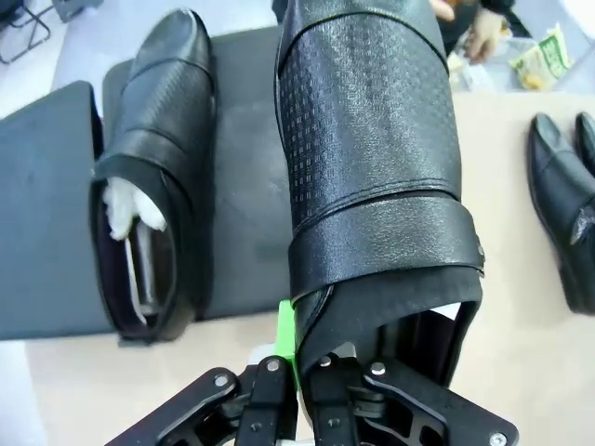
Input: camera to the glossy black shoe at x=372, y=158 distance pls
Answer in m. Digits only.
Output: 0.104
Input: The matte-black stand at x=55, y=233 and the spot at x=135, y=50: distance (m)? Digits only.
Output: 1.645
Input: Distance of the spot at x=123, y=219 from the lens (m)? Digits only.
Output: 0.231
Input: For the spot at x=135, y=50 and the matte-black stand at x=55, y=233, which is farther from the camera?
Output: spot at x=135, y=50
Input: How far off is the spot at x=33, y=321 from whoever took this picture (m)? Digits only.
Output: 0.276
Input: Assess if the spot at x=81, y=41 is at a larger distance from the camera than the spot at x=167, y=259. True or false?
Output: true
